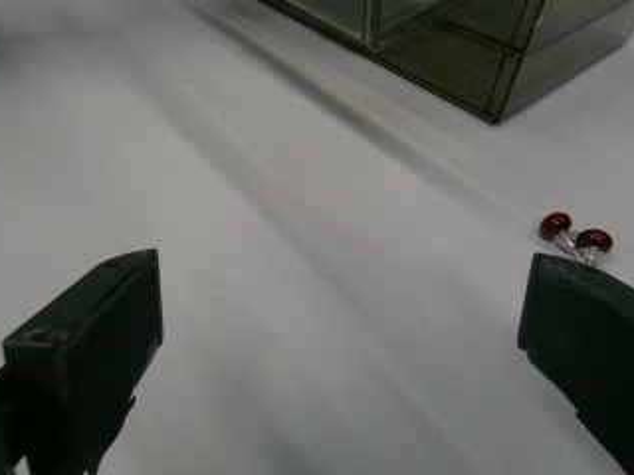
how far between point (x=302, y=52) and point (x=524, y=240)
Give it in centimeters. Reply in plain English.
Best guess: 17.6 cm.
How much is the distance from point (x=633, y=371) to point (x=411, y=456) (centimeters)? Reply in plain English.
About 7.1 cm, straight-line.
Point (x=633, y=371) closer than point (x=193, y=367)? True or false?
true
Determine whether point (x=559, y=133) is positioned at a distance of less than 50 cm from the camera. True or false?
true
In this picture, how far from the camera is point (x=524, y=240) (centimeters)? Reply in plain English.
I'd estimate 16.9 cm.
